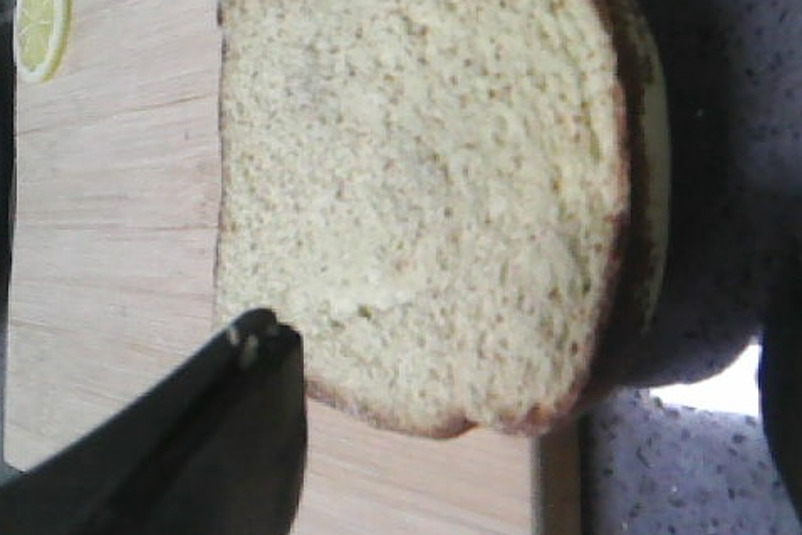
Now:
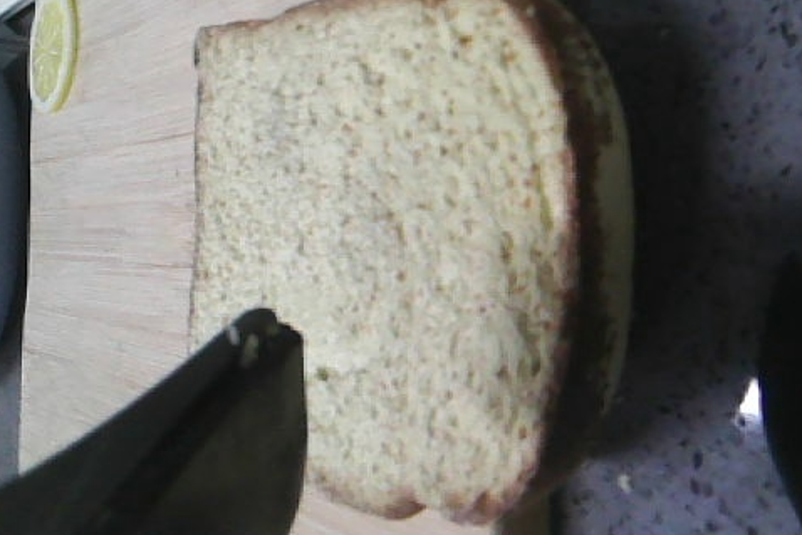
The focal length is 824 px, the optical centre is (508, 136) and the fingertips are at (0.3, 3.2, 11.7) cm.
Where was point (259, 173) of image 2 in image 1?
[292, 125]
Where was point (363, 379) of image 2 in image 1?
[409, 312]
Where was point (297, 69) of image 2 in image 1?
[333, 24]
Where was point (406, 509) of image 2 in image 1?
[455, 428]
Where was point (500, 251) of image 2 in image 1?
[549, 183]
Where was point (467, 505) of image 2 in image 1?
[519, 417]
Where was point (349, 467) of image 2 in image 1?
[395, 395]
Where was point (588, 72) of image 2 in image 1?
[631, 18]
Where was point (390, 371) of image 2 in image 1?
[437, 301]
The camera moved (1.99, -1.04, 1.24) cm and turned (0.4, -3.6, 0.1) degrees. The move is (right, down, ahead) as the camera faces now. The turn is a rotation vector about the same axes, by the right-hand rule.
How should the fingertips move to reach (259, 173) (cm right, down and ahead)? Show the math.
Match in image 1: (292, 125)
Lens distortion: small
Without the rotation = (292, 125) rotated by (-0.4, 3.6, -0.1) degrees = (347, 131)
Parallax in x = 347 - 259 = 88 px
Pixels from centre = 347 - 508 = -161 px
Depth = (focal length * move right - pixels from centre * move ahead) / parallax = (824 * 1.99 - (-161) * 1.24) / 88 = (1639.76 - (-199.64)) / 88 = 1839.4 / 88 = 20.9 cm
Right of the camera = (x - centre x) * depth / focal length = (259 - 508) * 20.9 / 824 = -6.3 cm
Down from the camera = (y - centre y) * depth / focal length = (173 - 136) * 20.9 / 824 = 0.9 cm
From the fingertips = (right, down, depth) - fingertips = (-6.3, 0.9, 20.9) - (0.3, 3.2, 11.7) = (-6.6, -2.3, 9.2) cm
If I closed now, would that point be between the fingertips? no
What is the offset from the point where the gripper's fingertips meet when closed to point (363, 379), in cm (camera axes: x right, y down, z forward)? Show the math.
Match in image 1: (409, 312)
Lens distortion: small
Without the rotation = (409, 312) rotated by (-0.4, 3.6, -0.1) degrees = (461, 317)
Parallax in x = 461 - 363 = 98 px
Pixels from centre = 461 - 508 = -47 px
Depth = (focal length * move right - pixels from centre * move ahead) / parallax = (824 * 1.99 - (-47) * 1.24) / 98 = (1639.76 - (-58.28)) / 98 = 1698.04 / 98 = 17.3 cm
Right of the camera = (x - centre x) * depth / focal length = (363 - 508) * 17.3 / 824 = -3.0 cm
Down from the camera = (y - centre y) * depth / focal length = (379 - 136) * 17.3 / 824 = 5.1 cm
From the fingertips = (right, down, depth) - fingertips = (-3.0, 5.1, 17.3) - (0.3, 3.2, 11.7) = (-3.3, 1.9, 5.6) cm
If I closed now, would that point be between the fingertips? no
